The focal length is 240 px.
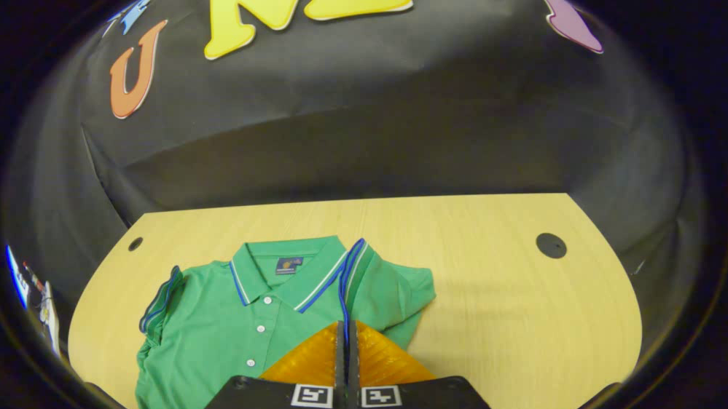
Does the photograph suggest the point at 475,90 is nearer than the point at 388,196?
Yes

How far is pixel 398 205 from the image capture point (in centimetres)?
39.1

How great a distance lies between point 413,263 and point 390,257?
31 millimetres

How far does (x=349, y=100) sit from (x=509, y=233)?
319 millimetres

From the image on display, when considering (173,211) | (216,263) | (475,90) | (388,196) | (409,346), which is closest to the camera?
(409,346)

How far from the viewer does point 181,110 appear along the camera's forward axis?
313mm

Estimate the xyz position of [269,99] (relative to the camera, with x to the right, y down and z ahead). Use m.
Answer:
(-0.139, -0.185, 0.301)

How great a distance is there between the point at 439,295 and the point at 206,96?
19.47 inches

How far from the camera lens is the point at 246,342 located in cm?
18.2

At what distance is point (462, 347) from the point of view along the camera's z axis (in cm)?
17.0

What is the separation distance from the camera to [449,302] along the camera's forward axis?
0.220m

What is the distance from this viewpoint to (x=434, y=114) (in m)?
0.296

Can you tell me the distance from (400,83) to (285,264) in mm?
317

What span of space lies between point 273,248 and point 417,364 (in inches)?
11.28

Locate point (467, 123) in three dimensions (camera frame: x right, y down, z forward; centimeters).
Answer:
(15.1, -13.6, 29.8)

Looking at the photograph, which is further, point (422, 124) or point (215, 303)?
point (422, 124)

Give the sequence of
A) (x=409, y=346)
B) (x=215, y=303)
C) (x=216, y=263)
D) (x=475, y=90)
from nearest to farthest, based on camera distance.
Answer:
(x=409, y=346) < (x=215, y=303) < (x=475, y=90) < (x=216, y=263)

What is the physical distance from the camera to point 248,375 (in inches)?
5.77

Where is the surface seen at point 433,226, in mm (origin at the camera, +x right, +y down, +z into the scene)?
(104, 36, 335)

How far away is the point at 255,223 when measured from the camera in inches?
15.18

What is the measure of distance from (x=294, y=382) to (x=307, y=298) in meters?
0.185

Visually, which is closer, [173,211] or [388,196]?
[388,196]

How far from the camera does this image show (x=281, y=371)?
0.069 m
